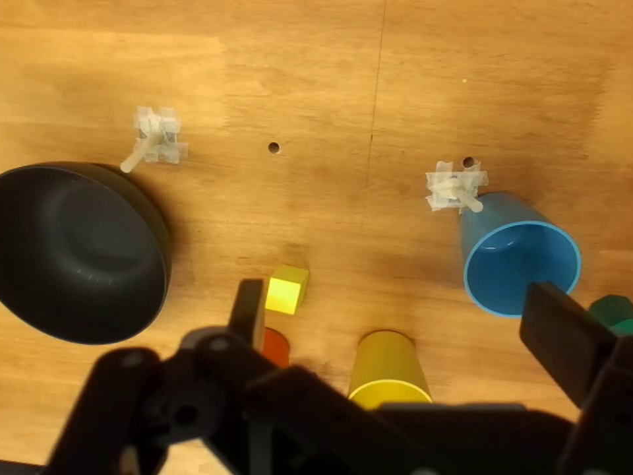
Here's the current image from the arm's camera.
Prompt: Is pixel <293, 396> more remote from the camera than pixel <496, 375>? Answer yes or no.
Response: no

Prompt: How far back from the lens is pixel <562, 217>? Reply in plain English.
Response: Looking through the camera, pixel <562, 217> is about 409 millimeters away.

Prompt: Quick one: depth of pixel <28, 320>? Reply in plain English.
Response: From the viewpoint of this photo, pixel <28, 320> is 430 millimeters away.

